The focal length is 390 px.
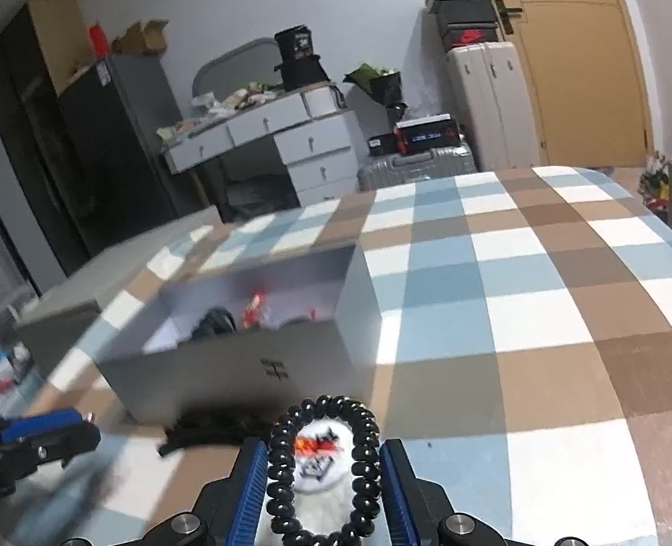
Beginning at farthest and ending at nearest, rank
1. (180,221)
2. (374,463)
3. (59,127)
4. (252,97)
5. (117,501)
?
1. (59,127)
2. (252,97)
3. (180,221)
4. (117,501)
5. (374,463)

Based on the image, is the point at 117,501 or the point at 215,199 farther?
the point at 215,199

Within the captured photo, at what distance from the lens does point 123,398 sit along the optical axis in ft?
0.78

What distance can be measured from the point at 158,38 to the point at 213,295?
2462 millimetres

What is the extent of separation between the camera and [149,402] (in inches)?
9.21

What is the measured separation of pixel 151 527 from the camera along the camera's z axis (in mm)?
162

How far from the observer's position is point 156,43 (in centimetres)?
192.9

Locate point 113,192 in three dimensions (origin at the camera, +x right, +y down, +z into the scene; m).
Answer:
(-1.307, -0.540, 2.008)

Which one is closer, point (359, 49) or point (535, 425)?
point (535, 425)

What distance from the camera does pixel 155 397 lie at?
230 millimetres

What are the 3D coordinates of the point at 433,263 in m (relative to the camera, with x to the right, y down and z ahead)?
(0.088, -0.010, 0.342)

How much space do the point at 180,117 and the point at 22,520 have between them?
243.6 cm

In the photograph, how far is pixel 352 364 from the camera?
18.8cm

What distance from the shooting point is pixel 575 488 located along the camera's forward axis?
12.1 cm

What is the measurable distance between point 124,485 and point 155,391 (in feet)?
0.23

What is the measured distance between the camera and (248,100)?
69.84 inches

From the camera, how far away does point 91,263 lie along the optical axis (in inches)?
32.91

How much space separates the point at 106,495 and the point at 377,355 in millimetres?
208

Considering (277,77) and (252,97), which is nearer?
(252,97)

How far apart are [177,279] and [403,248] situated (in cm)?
35.4

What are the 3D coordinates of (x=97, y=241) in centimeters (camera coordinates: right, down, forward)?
(-160.2, -28.7, 227.0)

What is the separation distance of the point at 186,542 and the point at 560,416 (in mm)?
173

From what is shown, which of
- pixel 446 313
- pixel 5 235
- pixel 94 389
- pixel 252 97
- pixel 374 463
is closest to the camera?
pixel 374 463
